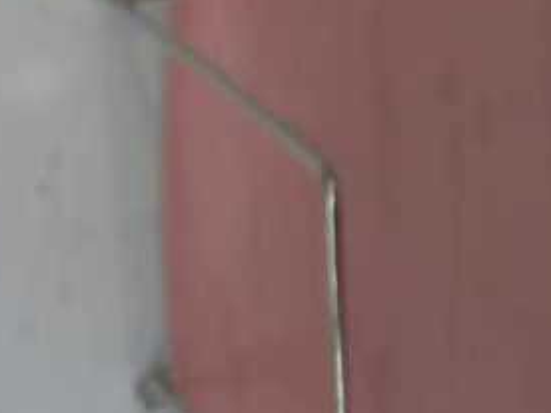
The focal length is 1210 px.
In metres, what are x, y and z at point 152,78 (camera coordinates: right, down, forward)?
(-0.025, -0.026, 0.252)

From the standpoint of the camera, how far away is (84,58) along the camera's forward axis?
0.807 feet

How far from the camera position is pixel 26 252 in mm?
251

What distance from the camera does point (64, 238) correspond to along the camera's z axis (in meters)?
0.253

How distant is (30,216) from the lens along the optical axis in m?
0.250

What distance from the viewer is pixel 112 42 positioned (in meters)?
0.247

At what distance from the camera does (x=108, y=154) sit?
0.252 meters

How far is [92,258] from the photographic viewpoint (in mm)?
257

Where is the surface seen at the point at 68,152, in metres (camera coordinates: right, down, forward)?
(-0.041, -0.011, 0.249)

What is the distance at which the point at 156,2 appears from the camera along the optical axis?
248 mm

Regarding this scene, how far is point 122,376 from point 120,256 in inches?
1.05

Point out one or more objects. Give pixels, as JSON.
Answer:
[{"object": "wire rack", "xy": [332, 292]}]
